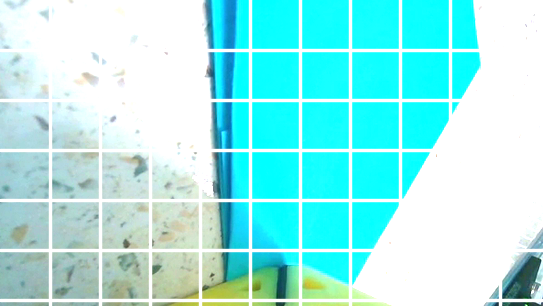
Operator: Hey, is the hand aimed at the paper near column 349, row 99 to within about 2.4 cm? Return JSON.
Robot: {"value": false}
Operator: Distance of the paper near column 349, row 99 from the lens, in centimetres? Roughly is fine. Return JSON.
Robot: {"value_cm": 10}
